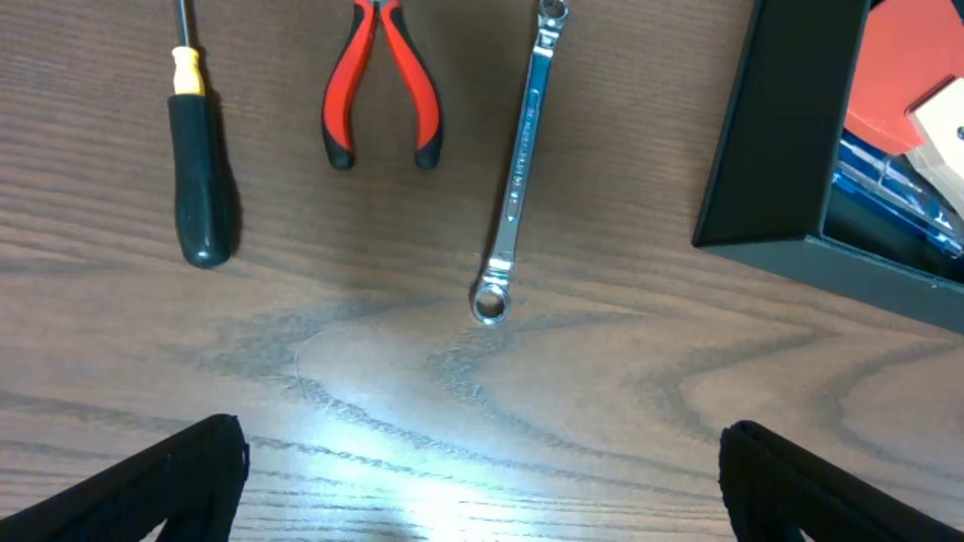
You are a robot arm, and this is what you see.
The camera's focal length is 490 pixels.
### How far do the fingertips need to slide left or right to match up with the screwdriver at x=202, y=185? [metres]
left 0.122 m

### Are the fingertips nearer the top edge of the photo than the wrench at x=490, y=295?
no

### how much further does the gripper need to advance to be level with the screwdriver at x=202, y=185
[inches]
5.2 in

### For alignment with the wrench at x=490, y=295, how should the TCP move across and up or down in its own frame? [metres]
right 0.003 m, down 0.045 m

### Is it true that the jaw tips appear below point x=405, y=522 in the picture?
no

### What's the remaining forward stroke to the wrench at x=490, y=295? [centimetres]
14.1 cm

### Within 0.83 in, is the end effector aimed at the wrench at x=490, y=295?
no

